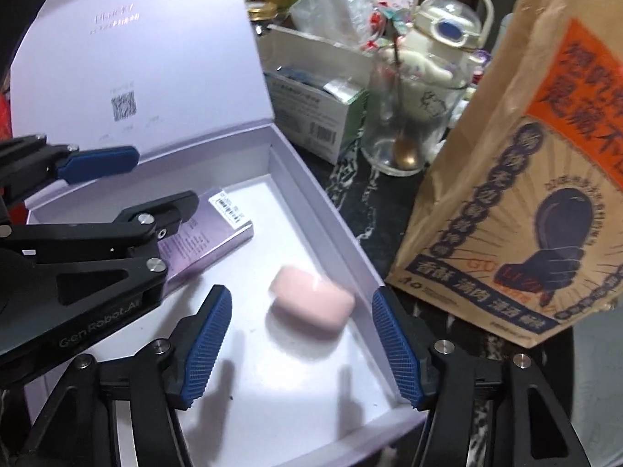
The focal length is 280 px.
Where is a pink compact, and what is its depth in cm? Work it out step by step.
Position in the image: (311, 298)
Opposite edges: (301, 319), (321, 277)
Span in pixels = sqrt((321 - 301)^2 + (319 - 277)^2) = 47 px
Physical span ≈ 2.7 cm
Distance = focal length * physical span / span in pixels = 280 * 2.7 / 47 = 16.1 cm
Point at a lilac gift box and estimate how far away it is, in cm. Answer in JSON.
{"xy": [141, 52], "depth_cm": 16.3}
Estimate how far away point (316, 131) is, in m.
0.254
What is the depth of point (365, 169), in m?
0.271
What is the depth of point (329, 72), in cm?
23.2
